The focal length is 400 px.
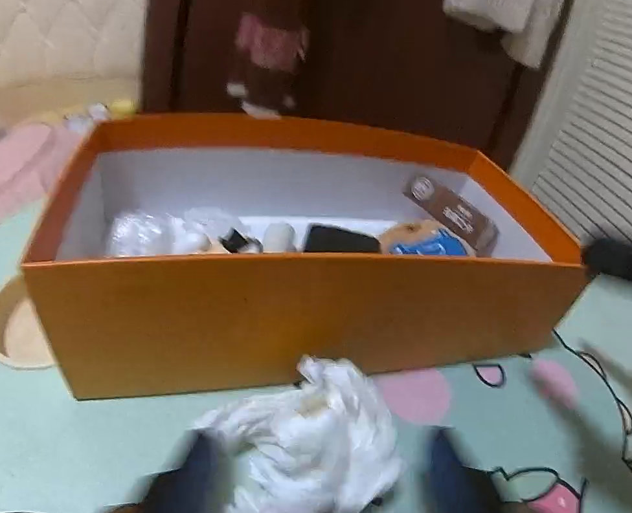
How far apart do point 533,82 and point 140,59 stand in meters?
0.78

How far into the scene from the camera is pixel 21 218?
0.20 m

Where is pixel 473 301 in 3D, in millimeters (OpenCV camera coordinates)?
(59, 15, 142)

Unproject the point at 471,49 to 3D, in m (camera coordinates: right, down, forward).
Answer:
(0.299, -0.429, 0.682)

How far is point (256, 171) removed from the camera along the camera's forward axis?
0.23 m

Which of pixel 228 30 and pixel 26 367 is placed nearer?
pixel 26 367

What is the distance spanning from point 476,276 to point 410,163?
136 millimetres

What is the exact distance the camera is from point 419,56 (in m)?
0.69

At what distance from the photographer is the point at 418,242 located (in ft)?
0.75

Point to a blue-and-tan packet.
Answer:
(424, 244)

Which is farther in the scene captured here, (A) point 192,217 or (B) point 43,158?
(B) point 43,158

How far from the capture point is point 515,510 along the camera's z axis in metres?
0.07

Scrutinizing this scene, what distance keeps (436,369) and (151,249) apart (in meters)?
0.14

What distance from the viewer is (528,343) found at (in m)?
0.18

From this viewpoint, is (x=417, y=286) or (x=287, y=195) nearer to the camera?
(x=417, y=286)

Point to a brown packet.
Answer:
(454, 211)

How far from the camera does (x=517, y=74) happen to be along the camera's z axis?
2.345 ft

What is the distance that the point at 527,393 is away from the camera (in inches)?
6.10

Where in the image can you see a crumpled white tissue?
(309,455)

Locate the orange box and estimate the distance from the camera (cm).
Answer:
(294, 318), 12.3 cm

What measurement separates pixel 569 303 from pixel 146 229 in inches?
8.24
